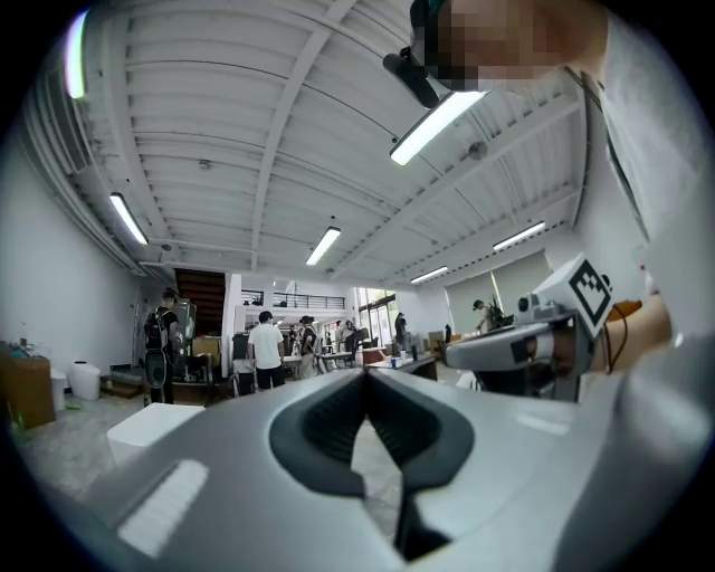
Does the camera see the spot at pixel (388, 135) from a shorter distance than the spot at pixel (213, 267)? Yes or no? yes
Which one is more distant from the lens: the spot at pixel (334, 255) or the spot at pixel (302, 345)? the spot at pixel (334, 255)
I'd like to know the distance between the spot at pixel (388, 135) and the spot at pixel (334, 255). I need it in cm. Round it. Write numbers in words. two hundred fifty-seven centimetres
Please report the distance between the lens and the spot at pixel (348, 193). I need it in cm. Round it. Write numbers in words. two hundred three centimetres
What's the 3D distance the spot at pixel (368, 264) to the spot at pixel (213, 267) in cm? Round it. Write numbers in words. three hundred forty-three centimetres
How far does the camera sit from the spot at pixel (368, 264) in cm? Round it. Write numbers in words. four hundred nine centimetres
